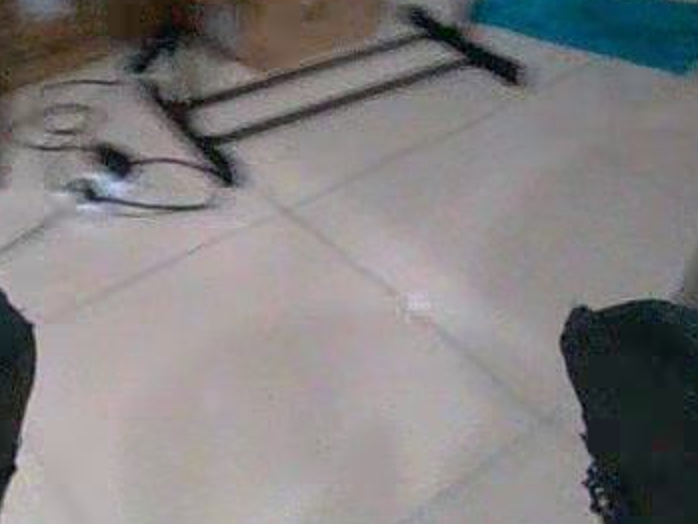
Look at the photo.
<question>Compute the norm of the vector from pixel (671, 319) to pixel (47, 235). Use cm.</question>
<answer>128.0</answer>
<question>Checking: how far is pixel (135, 185) from pixel (23, 325)? Use cm.</question>
<answer>130.1</answer>
<question>Does the gap between the lens and pixel (503, 433) exceed 49cm?</question>
<answer>yep</answer>
<question>How far are pixel (371, 269) and pixel (503, 433) from each other? Use cm.</question>
<answer>31.6</answer>
<question>Which of these two is further from the camera: pixel (23, 325), pixel (135, 185)?</question>
<answer>pixel (135, 185)</answer>
